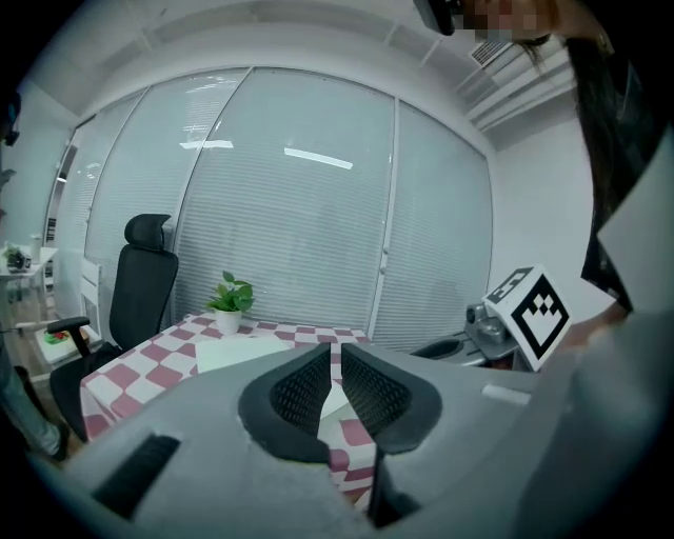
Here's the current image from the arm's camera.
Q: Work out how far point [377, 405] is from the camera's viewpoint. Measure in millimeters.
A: 68
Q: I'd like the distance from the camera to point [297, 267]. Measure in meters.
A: 0.744
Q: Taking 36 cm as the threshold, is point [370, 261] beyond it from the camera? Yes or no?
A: yes
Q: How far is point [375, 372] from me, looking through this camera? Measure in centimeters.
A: 7.2
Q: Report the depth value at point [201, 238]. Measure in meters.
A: 0.636
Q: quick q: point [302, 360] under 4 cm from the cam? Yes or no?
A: no
